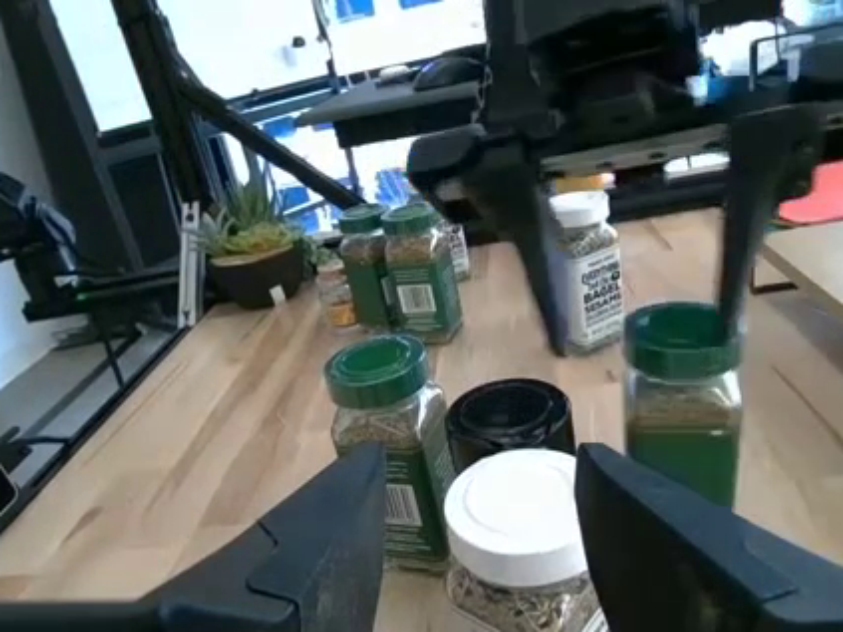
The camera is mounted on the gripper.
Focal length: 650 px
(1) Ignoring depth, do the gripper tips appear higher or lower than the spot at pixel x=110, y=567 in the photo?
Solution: Higher.
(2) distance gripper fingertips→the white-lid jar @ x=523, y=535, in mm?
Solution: About 65 mm.
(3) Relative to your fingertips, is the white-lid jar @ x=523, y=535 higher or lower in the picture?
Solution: Lower.
